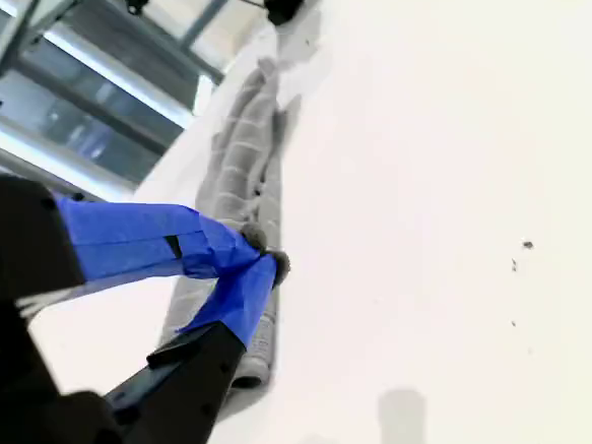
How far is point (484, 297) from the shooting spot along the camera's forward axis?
0.533ft

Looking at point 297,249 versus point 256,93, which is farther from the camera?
point 256,93

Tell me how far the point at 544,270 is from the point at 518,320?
0.019 meters

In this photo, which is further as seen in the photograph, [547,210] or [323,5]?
[323,5]

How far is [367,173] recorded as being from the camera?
25.7 cm

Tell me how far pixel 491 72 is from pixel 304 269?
0.457 ft

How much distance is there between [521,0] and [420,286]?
0.157 metres

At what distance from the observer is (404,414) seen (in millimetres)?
165

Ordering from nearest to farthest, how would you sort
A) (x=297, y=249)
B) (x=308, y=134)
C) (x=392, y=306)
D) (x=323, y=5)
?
(x=392, y=306)
(x=297, y=249)
(x=308, y=134)
(x=323, y=5)

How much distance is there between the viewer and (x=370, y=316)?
0.201 meters

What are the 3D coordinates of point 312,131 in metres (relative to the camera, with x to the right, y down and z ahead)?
(0.012, -0.067, 0.339)

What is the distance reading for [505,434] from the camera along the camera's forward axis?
0.135 meters

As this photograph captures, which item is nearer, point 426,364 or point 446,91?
point 426,364

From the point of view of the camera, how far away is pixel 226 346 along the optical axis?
0.101 metres

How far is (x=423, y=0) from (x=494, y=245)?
20.7 cm

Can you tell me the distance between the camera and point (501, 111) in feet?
0.660

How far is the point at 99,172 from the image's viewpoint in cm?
196.6

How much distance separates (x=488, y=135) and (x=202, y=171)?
35.1 centimetres

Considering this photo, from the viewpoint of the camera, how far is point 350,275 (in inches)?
8.84

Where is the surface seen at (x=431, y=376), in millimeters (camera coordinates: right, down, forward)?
(48, 55, 164)

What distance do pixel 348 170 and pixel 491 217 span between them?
11.0 centimetres

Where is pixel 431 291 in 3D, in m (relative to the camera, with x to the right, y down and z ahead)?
(0.054, 0.027, 0.182)

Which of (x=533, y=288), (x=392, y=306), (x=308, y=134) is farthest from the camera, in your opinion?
(x=308, y=134)
